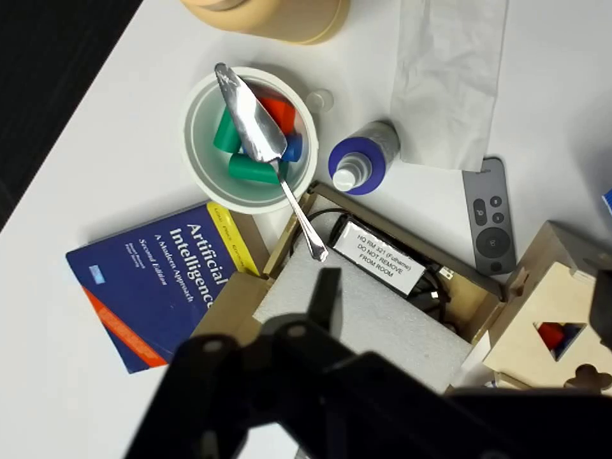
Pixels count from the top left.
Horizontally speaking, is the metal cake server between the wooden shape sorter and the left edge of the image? yes
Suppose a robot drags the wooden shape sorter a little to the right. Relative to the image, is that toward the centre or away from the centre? away from the centre
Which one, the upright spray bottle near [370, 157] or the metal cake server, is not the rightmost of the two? the metal cake server
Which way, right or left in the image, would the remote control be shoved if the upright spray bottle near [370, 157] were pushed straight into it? right
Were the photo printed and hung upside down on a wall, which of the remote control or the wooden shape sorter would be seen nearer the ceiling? the wooden shape sorter
